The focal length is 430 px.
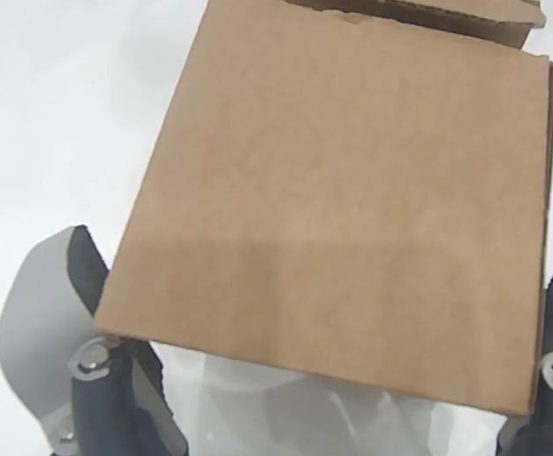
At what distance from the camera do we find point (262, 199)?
0.277 feet

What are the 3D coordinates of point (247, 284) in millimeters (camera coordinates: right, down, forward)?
(-5, 10, 81)

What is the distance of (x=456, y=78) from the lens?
9.2 centimetres

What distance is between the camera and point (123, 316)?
0.083 metres

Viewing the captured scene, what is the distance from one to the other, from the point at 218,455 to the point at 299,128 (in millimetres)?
113

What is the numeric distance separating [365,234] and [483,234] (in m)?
0.024

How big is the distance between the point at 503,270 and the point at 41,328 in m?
0.093

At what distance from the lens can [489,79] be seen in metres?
0.092

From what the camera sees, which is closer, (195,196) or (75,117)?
(195,196)

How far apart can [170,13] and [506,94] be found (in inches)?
6.56

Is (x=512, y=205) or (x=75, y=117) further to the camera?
(x=75, y=117)

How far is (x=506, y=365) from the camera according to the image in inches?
2.86

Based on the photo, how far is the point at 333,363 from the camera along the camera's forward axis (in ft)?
0.251

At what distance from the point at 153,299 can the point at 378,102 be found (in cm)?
6.1

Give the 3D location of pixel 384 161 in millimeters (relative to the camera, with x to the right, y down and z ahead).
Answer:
(23, -14, 87)

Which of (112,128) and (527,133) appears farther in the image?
(112,128)

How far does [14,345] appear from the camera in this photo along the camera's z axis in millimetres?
90

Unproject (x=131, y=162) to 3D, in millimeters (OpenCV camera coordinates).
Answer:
(-58, -27, 182)

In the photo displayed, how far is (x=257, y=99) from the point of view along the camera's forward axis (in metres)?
0.092

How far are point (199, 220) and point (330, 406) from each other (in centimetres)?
9.3

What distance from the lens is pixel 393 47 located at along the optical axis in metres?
0.095
